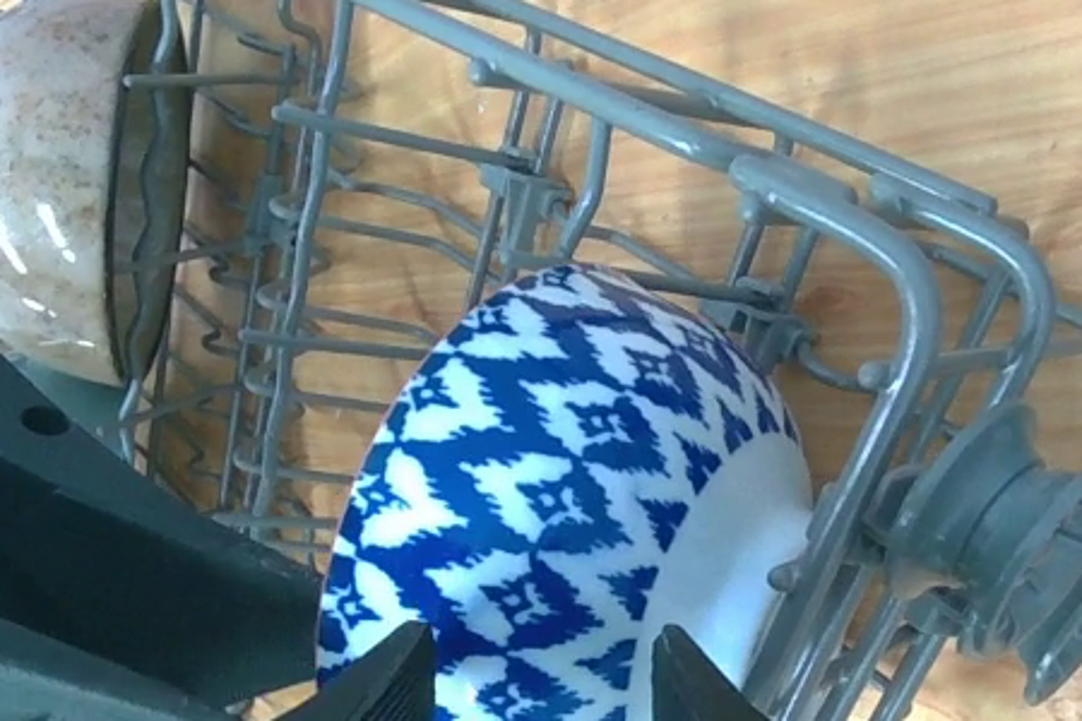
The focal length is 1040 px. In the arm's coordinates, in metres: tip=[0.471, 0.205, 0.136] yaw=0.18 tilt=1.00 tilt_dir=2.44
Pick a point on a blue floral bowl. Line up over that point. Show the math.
Blue floral bowl: pixel (580, 496)
Spot straight below the gripper: (549, 641)
Error right in the picture ≈ 0.000 m
Error up in the picture ≈ 0.020 m
Picture right, in the arm's axes = (cos(yaw), sin(yaw)) = (cos(0.18), sin(0.18)) = (0.984, 0.179)
Picture up, in the arm's axes = (-sin(yaw), cos(yaw)) = (-0.179, 0.984)
Move = error right · picture right + error up · picture up = 0.000 · (0.984, 0.179) + 0.020 · (-0.179, 0.984) = (-0.004, 0.020) m
New position = tip + move = (0.471, 0.205) + (-0.004, 0.020) = (0.467, 0.225) m
Length of the move = √((-0.004)² + 0.020²) = 0.02040 m
Lined up already (within 0.02 m)? 0.02040 ≥ 0.02, so no
